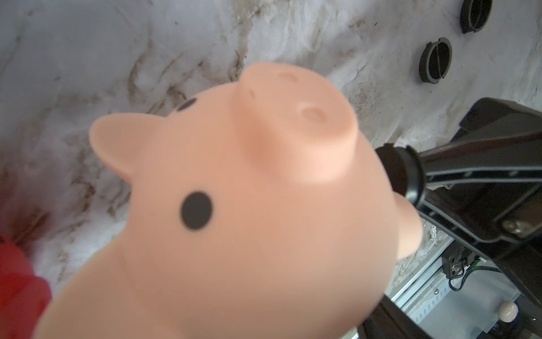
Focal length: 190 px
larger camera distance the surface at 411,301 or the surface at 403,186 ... surface at 411,301
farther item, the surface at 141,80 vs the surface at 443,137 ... surface at 443,137
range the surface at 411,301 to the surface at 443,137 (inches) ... 9.8
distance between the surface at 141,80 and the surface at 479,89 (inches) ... 13.6
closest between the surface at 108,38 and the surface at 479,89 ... surface at 108,38
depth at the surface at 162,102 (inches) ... 4.4
